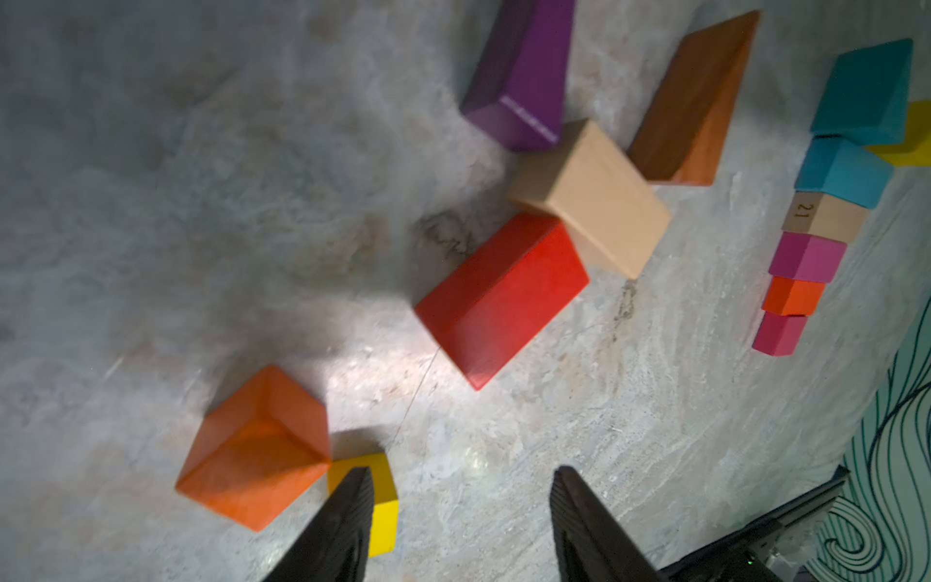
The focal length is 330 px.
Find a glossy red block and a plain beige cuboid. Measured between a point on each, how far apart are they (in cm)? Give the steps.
Glossy red block: pixel (483, 314), depth: about 11.1 cm
Plain beige cuboid: pixel (580, 183), depth: about 11.1 cm
Gap across the image: about 5.3 cm
Depth gap = 11.1 - 11.1 = 0.0 cm
Straight-line distance = sqrt(gap across the image^2 + depth gap^2) = sqrt(5.3^2 + 0.0^2) = 5.3 cm
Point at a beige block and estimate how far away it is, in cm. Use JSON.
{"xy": [826, 217], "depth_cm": 21.4}
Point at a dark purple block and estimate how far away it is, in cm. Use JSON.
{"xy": [515, 95], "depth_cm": 9.3}
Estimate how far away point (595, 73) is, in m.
0.133
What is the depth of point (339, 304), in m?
0.119
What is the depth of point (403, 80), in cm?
10.6
